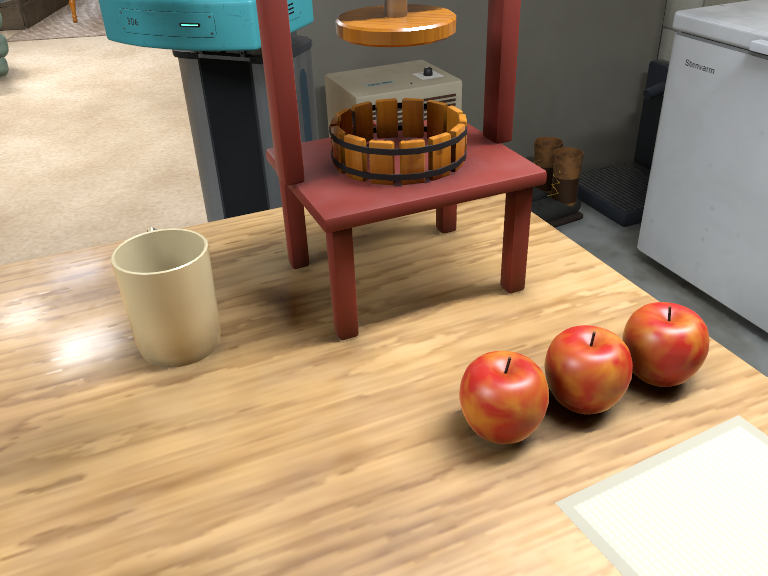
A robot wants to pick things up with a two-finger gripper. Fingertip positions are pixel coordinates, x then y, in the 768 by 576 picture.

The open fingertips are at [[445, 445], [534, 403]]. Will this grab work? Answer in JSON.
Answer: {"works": false, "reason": "finger_hits_object"}

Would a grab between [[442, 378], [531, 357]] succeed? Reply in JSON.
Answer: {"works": false, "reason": "slips"}

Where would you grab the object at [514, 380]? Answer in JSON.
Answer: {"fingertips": [[449, 387], [560, 398]]}

